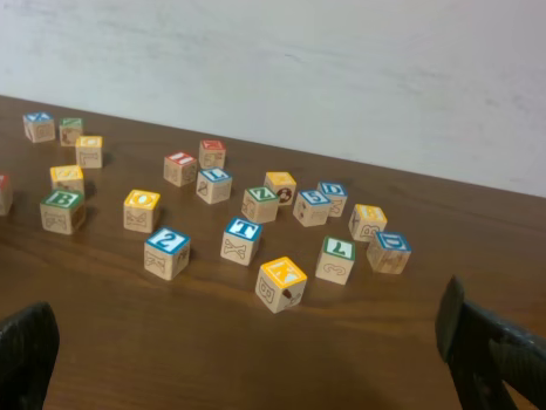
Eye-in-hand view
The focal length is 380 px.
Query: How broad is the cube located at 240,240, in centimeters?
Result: Around 3.2 cm.
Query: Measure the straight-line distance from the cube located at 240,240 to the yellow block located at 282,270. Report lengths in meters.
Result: Around 0.053 m.
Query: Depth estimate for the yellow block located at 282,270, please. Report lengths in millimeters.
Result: Around 315 mm.
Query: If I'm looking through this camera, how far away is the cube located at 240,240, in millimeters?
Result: Around 350 mm.
